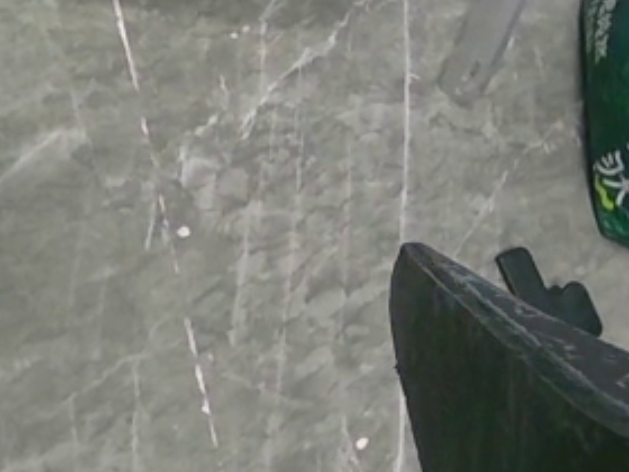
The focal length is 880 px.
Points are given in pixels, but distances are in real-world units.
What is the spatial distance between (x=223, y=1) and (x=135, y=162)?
118 mm

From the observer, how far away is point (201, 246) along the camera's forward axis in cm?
44.0

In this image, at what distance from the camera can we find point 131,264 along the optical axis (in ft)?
1.36

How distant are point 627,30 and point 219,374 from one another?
37.8 cm

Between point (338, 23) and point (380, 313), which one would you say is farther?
point (338, 23)

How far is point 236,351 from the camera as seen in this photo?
0.44m

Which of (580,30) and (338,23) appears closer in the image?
(338,23)

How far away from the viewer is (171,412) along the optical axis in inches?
16.14

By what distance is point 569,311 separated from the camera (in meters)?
0.56

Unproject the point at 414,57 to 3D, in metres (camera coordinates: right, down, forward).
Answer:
(0.062, -0.114, 0.566)

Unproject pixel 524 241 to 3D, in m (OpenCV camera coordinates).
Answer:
(0.130, 0.002, 0.584)

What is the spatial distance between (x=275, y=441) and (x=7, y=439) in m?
0.13

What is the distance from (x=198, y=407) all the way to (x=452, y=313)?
0.31 meters

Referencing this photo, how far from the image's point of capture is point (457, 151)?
0.57 metres

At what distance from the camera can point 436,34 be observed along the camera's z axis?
0.58 m

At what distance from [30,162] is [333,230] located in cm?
17.4

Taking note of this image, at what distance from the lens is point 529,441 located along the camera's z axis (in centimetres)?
9.8

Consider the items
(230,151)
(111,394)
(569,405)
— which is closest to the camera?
(569,405)

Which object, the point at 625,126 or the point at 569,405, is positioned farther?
the point at 625,126

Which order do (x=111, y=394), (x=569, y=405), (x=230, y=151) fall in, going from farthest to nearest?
(x=230, y=151) > (x=111, y=394) > (x=569, y=405)

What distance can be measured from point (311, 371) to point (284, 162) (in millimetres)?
112

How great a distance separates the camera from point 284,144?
486mm

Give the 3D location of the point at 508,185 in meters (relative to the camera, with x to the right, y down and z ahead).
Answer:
(0.122, -0.034, 0.589)
